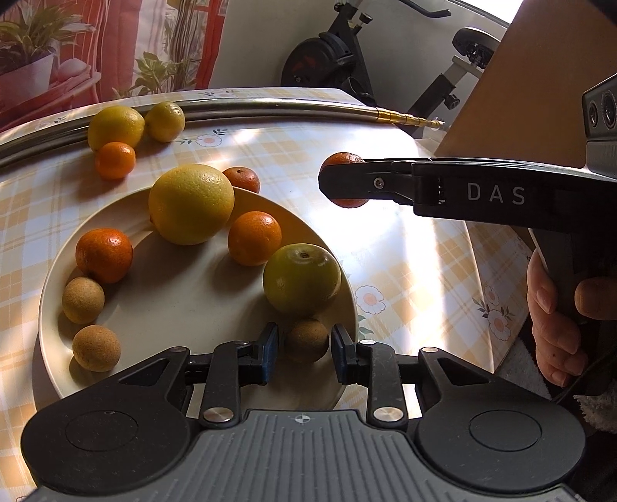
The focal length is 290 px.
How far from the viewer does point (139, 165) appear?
9.60 inches

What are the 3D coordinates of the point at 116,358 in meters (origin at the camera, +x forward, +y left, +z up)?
(0.124, 0.099, -0.052)

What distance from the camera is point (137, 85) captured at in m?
0.61

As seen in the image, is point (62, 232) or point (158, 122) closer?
point (62, 232)

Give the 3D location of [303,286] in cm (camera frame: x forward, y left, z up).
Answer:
(16.1, 0.0, -1.4)

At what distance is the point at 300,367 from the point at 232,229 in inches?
3.98

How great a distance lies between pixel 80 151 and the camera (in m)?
0.23

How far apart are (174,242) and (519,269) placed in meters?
0.43

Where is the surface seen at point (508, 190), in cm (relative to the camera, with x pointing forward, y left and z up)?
(7.6, -6.8, 2.4)

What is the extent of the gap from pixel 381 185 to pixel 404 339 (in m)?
0.14

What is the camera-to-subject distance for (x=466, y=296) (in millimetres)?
262

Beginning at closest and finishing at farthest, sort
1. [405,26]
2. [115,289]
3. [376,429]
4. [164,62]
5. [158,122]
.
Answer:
[376,429] → [115,289] → [158,122] → [164,62] → [405,26]

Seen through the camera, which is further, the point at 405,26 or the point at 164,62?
the point at 405,26

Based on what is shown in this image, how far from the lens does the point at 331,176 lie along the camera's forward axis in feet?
0.47

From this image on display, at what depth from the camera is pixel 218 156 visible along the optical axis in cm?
28.6

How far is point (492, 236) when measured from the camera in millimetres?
364

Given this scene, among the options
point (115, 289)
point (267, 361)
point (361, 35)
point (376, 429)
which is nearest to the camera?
point (376, 429)

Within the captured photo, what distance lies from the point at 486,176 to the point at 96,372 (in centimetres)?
20.3

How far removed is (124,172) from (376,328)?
0.834 ft

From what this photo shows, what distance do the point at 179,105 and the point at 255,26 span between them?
1216 mm

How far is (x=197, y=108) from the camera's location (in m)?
0.30

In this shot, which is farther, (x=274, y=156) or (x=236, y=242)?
(x=274, y=156)

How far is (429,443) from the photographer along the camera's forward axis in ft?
0.16
